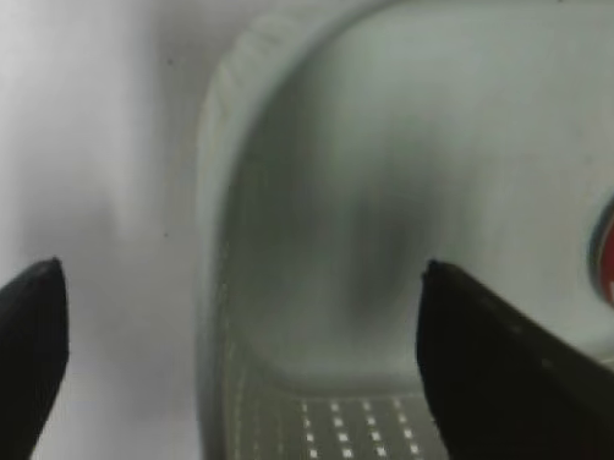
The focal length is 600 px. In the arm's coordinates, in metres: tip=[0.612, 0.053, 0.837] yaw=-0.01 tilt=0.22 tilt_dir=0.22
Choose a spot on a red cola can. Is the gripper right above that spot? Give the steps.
Red cola can: at (610, 262)
Going straight down, the gripper lands at: (197, 200)
Gap right in the image ≈ 0.130 m
Gap up in the image ≈ -0.026 m
Image right, in the arm's axes = (cos(yaw), sin(yaw)) = (cos(-0.01), sin(-0.01)) = (1.000, -0.010)
Image up, in the arm's axes = (-sin(yaw), cos(yaw)) = (0.010, 1.000)
Move = gap right * image right + gap up * image up = 0.130 * (1.000, -0.010) + (-0.026) * (0.010, 1.000) = (0.130, -0.027) m
New position = tip + move = (0.612, 0.053) + (0.130, -0.027) = (0.742, 0.026) m
Length of the move = sqrt(0.130^2 + (-0.027)^2) = 0.133 m
Lined up (within 0.02 m)? 0.133 >= 0.02, so no
